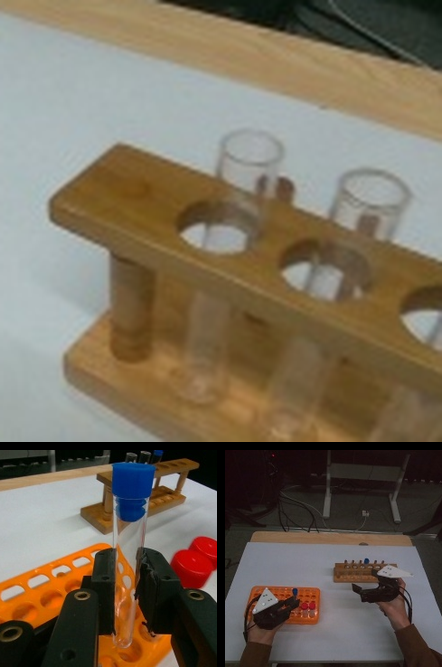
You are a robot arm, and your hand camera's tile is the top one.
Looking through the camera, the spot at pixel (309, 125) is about 40.2 cm away.
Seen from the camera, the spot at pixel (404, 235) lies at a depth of 34.5 cm.
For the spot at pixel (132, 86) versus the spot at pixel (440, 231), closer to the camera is the spot at pixel (440, 231).
